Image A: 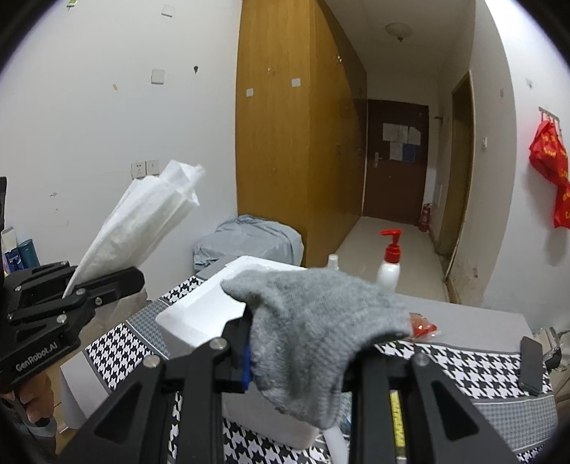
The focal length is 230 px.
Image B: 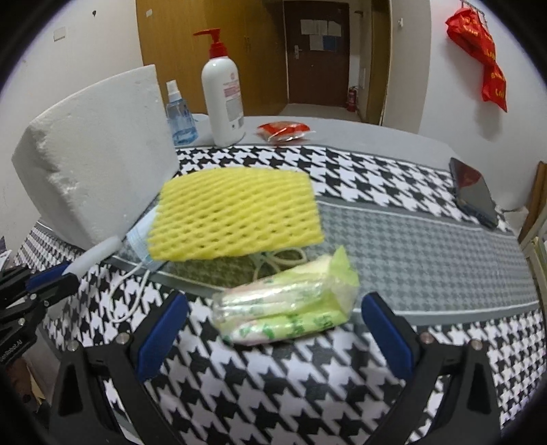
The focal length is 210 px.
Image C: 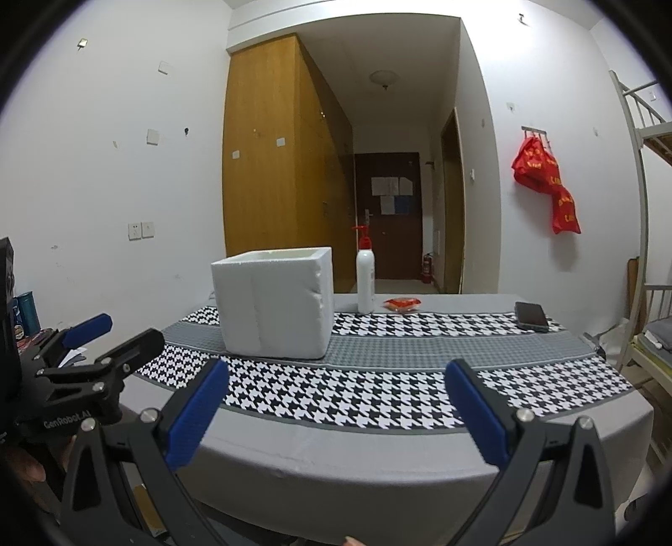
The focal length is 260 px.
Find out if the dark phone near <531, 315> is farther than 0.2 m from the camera Yes.
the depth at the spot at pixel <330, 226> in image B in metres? 0.179
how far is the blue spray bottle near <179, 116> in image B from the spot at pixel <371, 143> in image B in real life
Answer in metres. 0.337
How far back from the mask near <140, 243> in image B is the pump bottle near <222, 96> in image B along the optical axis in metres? 0.103
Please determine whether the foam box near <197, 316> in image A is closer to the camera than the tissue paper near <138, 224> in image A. No.
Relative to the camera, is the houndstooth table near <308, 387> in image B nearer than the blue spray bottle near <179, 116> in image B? Yes.
